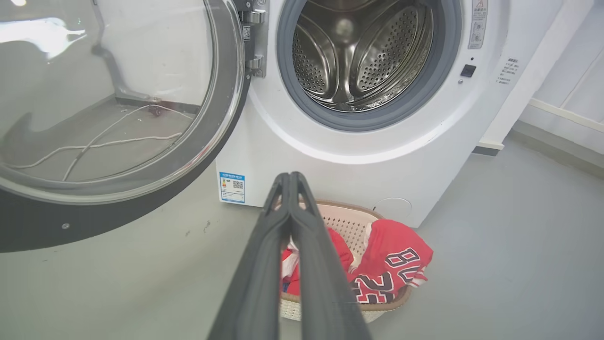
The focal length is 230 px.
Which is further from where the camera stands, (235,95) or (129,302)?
(129,302)

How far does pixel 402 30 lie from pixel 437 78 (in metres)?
0.38

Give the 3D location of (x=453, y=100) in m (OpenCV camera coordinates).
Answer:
(0.326, -0.135, 0.478)

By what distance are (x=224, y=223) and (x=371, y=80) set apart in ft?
2.28

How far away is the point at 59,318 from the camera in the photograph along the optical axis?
1.423 feet

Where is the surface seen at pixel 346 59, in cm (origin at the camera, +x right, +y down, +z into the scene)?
(16.6, -36.6, 80.3)

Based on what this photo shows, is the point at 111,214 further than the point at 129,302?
No

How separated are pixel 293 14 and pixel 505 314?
0.85m

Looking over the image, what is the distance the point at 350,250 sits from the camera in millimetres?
619

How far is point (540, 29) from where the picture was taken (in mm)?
371

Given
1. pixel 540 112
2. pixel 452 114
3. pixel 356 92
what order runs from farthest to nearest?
pixel 540 112
pixel 356 92
pixel 452 114

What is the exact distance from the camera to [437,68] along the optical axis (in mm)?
447

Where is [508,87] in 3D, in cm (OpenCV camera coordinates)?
(41.4, -15.1, 43.5)

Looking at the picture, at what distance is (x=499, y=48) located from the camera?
15.89 inches

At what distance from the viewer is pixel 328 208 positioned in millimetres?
578

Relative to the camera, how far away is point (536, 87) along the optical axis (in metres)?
0.98

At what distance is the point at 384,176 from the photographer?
588mm

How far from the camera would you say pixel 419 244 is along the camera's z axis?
1.430 ft

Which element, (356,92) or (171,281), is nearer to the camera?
(171,281)

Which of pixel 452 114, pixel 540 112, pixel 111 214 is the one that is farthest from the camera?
pixel 540 112

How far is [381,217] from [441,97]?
0.30m

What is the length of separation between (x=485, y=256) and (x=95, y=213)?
0.96 m

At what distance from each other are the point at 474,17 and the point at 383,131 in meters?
0.26
